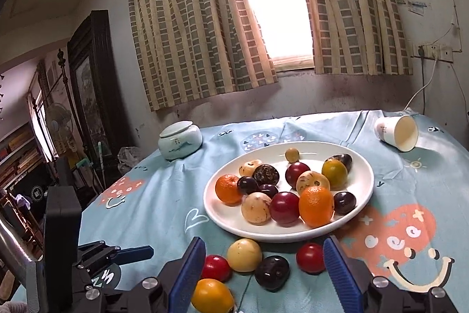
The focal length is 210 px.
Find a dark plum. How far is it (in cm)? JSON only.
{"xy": [272, 272], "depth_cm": 19.2}
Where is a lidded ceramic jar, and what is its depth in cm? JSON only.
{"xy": [179, 139], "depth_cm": 55.1}
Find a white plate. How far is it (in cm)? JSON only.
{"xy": [212, 212], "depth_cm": 27.9}
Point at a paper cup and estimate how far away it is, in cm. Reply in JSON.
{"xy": [397, 132], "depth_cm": 34.4}
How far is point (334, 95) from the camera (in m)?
0.988
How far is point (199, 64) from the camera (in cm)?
96.2
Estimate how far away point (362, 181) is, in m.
0.287
